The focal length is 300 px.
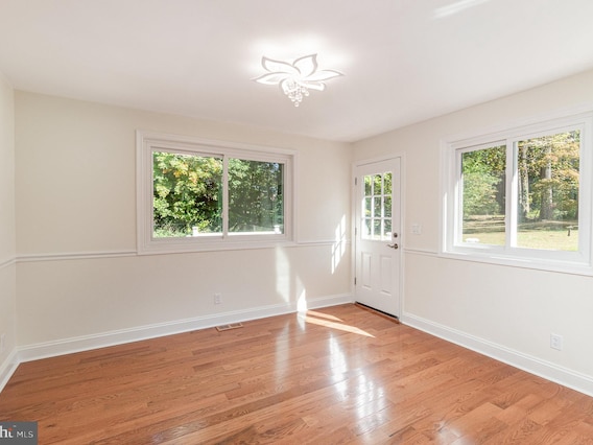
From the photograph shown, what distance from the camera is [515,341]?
2.67 m

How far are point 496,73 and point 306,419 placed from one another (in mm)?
2835

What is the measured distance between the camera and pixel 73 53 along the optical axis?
2087 mm

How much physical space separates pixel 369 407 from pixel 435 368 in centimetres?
90

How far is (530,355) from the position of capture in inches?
101

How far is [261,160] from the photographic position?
394 cm

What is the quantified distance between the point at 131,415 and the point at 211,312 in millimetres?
1577

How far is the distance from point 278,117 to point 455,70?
1.81 m

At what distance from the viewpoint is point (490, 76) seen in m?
2.36

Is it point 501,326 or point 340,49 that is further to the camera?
point 501,326

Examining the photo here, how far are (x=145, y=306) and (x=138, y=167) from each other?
146cm

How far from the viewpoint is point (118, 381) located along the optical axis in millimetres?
2428

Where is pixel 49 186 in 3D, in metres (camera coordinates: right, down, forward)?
(-2.26, -0.33, 2.81)

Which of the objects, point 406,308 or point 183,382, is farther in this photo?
point 406,308

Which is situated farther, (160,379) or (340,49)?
(160,379)

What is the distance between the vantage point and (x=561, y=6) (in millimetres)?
1565

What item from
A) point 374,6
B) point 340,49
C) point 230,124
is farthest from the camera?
point 230,124

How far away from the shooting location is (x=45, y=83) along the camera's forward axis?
2.55m

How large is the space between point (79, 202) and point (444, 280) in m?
3.78

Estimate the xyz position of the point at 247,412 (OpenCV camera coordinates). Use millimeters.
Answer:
(-324, 1272, 2047)

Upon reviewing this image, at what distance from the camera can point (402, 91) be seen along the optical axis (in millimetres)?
2667

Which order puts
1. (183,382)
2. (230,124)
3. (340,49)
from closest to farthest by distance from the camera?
(340,49), (183,382), (230,124)

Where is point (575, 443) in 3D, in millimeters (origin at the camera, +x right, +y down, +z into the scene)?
(1626, 1284, 1753)
